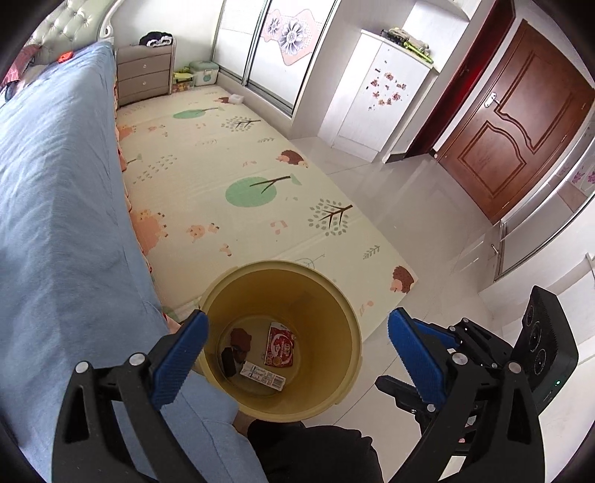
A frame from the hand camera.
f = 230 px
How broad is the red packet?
It measures about 74 millimetres.
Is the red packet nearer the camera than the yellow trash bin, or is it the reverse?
The yellow trash bin.
